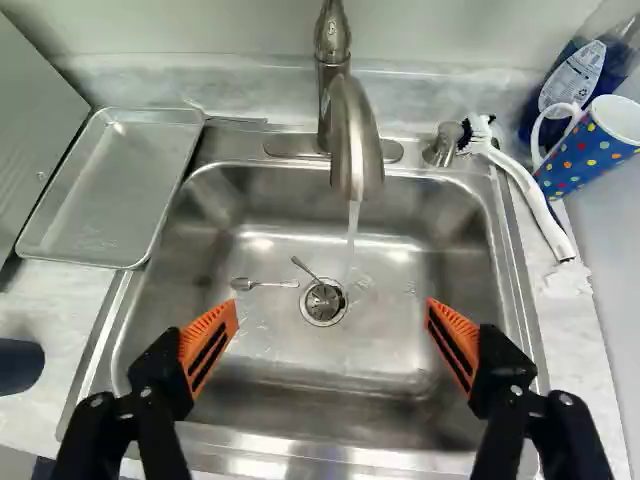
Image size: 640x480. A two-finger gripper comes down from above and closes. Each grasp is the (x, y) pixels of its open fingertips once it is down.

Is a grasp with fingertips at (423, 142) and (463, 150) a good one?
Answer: Yes

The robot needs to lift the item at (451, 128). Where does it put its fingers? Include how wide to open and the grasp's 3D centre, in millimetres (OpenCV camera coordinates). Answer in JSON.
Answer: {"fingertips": [[426, 143], [461, 146]], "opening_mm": 60, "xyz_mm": [201, -185, 415]}

